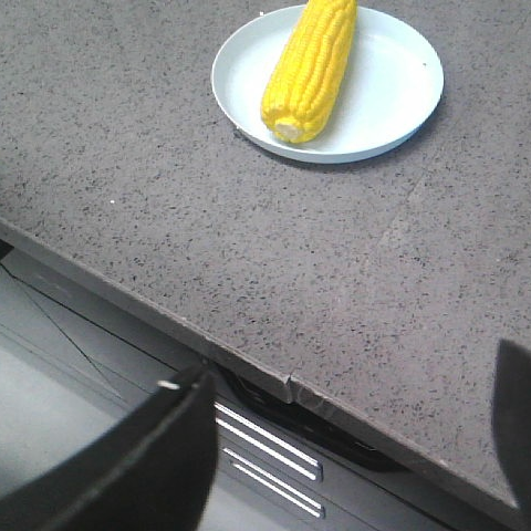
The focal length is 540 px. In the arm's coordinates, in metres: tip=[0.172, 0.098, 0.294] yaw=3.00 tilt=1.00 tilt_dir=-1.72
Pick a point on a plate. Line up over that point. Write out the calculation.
Plate: at (389, 95)
Going straight down, the gripper lands: below the image
Error right in the image ≈ 0.033 m
Error up in the image ≈ 0.329 m
Image right, in the arm's axes = (cos(yaw), sin(yaw)) = (cos(3.00), sin(3.00)) = (-0.990, 0.141)
Image up, in the arm's axes = (-sin(yaw), cos(yaw)) = (-0.141, -0.990)
Move = error right · image right + error up · image up = 0.033 · (-0.990, 0.141) + 0.329 · (-0.141, -0.990) = (-0.079, -0.321) m
New position = tip + move = (0.172, 0.098) + (-0.079, -0.321) = (0.093, -0.223) m
Length of the move = √((-0.079)² + (-0.321)²) = 0.331 m
Already lined up (within 0.02 m)? 0.331 ≥ 0.02, so no
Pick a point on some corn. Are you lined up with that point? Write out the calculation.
Corn: at (309, 65)
Going straight down, the gripper lands: below the image
Error right in the image ≈ -0.030 m
Error up in the image ≈ 0.302 m
Image right, in the arm's axes = (cos(yaw), sin(yaw)) = (cos(3.00), sin(3.00)) = (-0.990, 0.141)
Image up, in the arm's axes = (-sin(yaw), cos(yaw)) = (-0.141, -0.990)
Move = error right · image right + error up · image up = -0.030 · (-0.990, 0.141) + 0.302 · (-0.141, -0.990) = (-0.013, -0.303) m
New position = tip + move = (0.172, 0.098) + (-0.013, -0.303) = (0.159, -0.205) m
Length of the move = √((-0.013)² + (-0.303)²) = 0.303 m
Lined up (within 0.02 m)? 0.303 ≥ 0.02, so no
